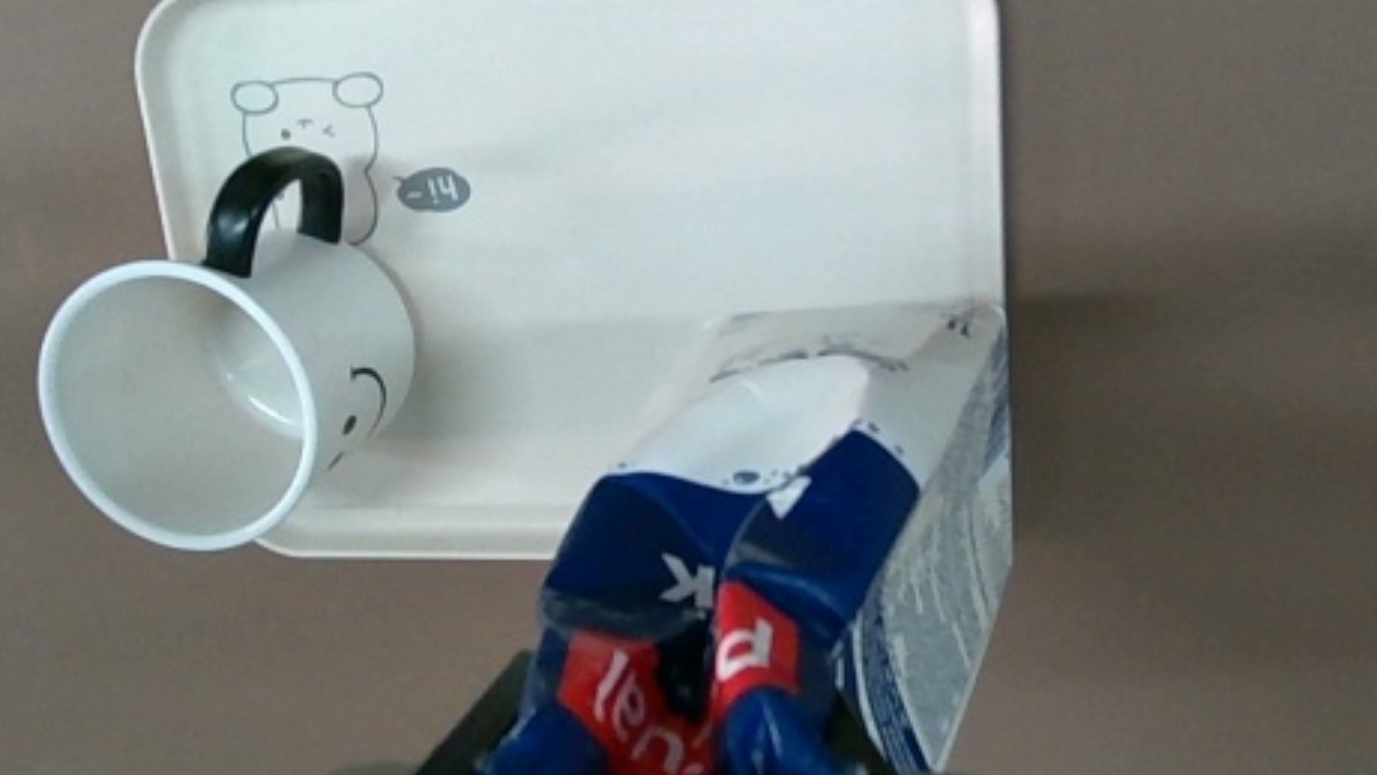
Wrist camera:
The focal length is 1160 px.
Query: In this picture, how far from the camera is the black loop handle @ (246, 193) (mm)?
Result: Approximately 358 mm.
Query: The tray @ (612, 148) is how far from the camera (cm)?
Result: It's 40.8 cm away.
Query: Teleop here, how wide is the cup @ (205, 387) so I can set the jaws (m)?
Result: About 0.081 m.
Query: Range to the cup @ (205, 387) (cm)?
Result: Looks like 42.9 cm.
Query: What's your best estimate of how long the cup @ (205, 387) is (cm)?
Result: Approximately 11.9 cm.
